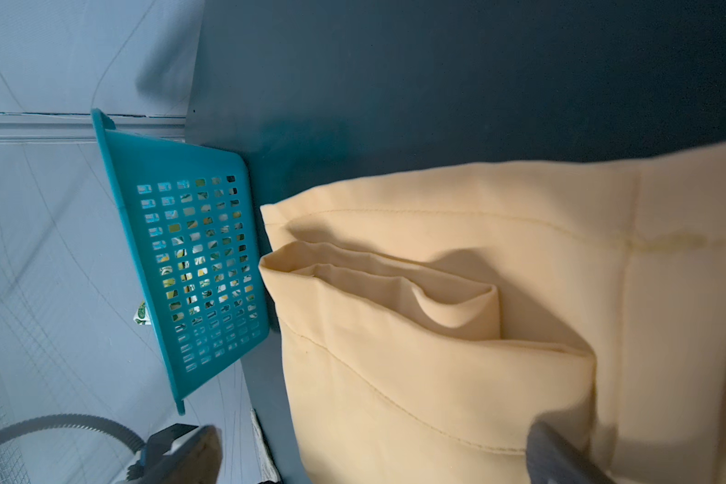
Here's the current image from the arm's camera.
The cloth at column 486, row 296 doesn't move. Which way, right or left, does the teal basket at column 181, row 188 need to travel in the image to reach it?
right
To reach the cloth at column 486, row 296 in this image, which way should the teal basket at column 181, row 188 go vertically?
down
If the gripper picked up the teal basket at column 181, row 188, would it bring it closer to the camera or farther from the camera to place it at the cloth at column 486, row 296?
closer
